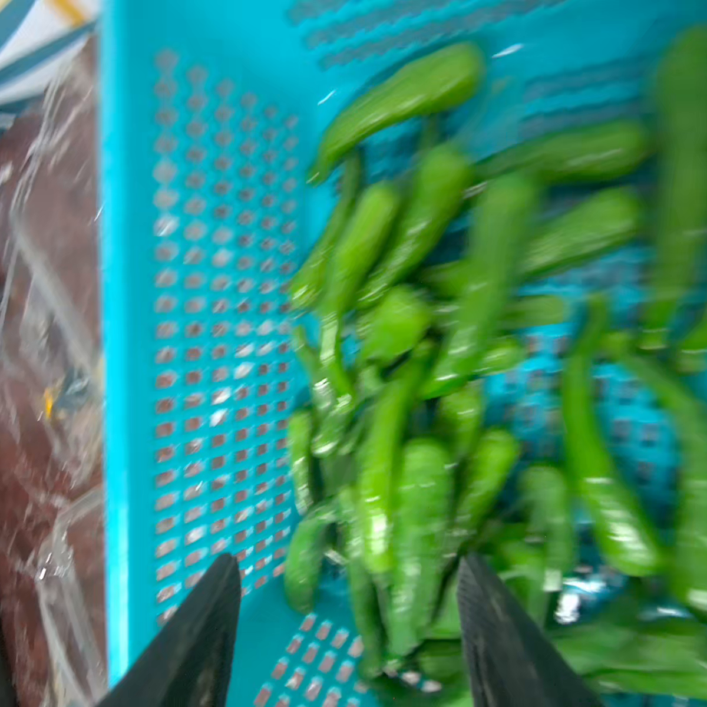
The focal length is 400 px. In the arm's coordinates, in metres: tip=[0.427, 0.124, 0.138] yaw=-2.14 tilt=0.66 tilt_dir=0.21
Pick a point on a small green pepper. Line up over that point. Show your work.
Small green pepper: at (306, 286)
Spot straight below the gripper: (442, 474)
Gap right in the image ≈ -0.082 m
Gap up in the image ≈ 0.080 m
Image right, in the arm's axes = (cos(yaw), sin(yaw)) = (cos(-2.14), sin(-2.14)) = (-0.539, -0.842)
Image up, in the arm's axes = (-sin(yaw), cos(yaw)) = (0.842, -0.539)
Move = gap right × image right + gap up × image up = -0.082 × (-0.539, -0.842) + 0.080 × (0.842, -0.539) = (0.112, 0.026) m
New position = tip + move = (0.427, 0.124) + (0.112, 0.026) = (0.539, 0.150) m
Distance to move = √(0.112² + 0.026²) = 0.115 m
Already lined up (within 0.02 m)? 0.115 ≥ 0.02, so no
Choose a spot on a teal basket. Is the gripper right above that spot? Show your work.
Teal basket: at (231, 79)
Spot straight below the gripper: (442, 474)
Gap right in the image ≈ -0.105 m
Gap up in the image ≈ 0.175 m
Image right, in the arm's axes = (cos(yaw), sin(yaw)) = (cos(-2.14), sin(-2.14)) = (-0.539, -0.842)
Image up, in the arm's axes = (-sin(yaw), cos(yaw)) = (0.842, -0.539)
Move = gap right × image right + gap up × image up = -0.105 × (-0.539, -0.842) + 0.175 × (0.842, -0.539) = (0.204, -0.006) m
New position = tip + move = (0.427, 0.124) + (0.204, -0.006) = (0.631, 0.118) m
Distance to move = √(0.204² + (-0.006)²) = 0.204 m
Lined up (within 0.02 m)? 0.204 ≥ 0.02, so no
